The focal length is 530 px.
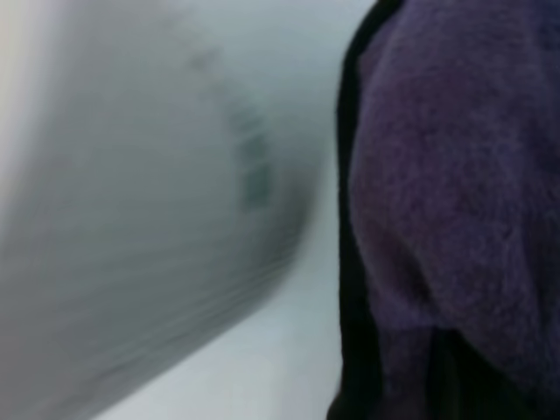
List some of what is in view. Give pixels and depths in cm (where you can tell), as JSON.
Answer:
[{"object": "purple rag", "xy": [455, 193], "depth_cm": 10.5}, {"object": "cup", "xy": [150, 220]}]

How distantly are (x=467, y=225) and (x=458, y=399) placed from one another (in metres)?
0.033

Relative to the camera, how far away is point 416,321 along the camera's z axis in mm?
114

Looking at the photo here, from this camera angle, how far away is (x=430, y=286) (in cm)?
11.1

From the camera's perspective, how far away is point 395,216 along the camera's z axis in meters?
0.110

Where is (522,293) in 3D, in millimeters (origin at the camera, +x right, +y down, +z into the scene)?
(48, 15, 104)

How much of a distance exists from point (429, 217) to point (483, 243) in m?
0.011

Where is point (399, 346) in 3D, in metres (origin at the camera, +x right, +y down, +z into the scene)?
(0.027, 0.029, 0.115)

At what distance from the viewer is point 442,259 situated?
0.349ft

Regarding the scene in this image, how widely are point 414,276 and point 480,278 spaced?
0.014 m

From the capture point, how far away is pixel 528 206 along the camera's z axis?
0.104m

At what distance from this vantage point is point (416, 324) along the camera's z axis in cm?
11.4

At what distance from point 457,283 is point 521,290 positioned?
0.040 feet

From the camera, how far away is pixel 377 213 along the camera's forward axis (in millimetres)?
112

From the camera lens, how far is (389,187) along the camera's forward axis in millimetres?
109
